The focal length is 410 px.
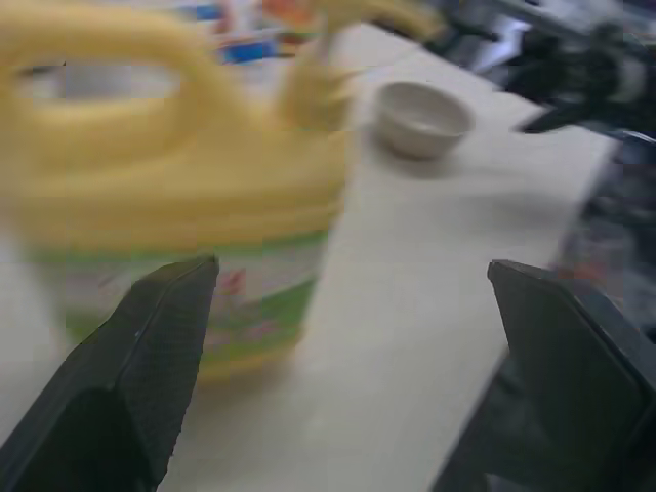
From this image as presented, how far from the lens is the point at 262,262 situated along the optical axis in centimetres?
18.5

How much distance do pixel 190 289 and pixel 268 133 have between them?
8.6 centimetres

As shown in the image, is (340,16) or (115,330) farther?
(340,16)

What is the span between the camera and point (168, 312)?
0.232 feet

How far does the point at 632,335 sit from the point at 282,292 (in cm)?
16.3

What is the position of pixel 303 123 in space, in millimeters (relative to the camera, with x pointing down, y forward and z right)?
(-48, 155, -9)

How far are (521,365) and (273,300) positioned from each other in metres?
0.144

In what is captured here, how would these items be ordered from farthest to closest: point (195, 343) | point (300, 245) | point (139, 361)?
1. point (300, 245)
2. point (195, 343)
3. point (139, 361)

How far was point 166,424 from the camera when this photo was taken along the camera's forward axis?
6.9 cm

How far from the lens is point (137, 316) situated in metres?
0.066

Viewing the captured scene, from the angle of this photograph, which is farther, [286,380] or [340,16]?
[286,380]

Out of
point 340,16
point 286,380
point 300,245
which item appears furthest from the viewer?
point 286,380

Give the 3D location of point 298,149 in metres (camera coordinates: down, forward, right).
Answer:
(-0.038, 0.157, -0.011)

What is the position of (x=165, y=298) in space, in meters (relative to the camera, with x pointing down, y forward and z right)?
(0.009, 0.070, -0.028)

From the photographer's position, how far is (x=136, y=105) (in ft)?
0.461

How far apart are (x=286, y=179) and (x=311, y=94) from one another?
0.033 meters

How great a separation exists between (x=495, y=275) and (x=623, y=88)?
1.189ft

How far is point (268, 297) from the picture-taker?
0.207 meters

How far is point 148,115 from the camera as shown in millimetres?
139

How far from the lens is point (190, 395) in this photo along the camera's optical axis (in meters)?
0.081

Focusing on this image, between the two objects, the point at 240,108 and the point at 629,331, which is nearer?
the point at 629,331

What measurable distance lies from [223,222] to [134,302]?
9.3 cm

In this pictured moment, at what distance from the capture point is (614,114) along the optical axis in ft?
1.199
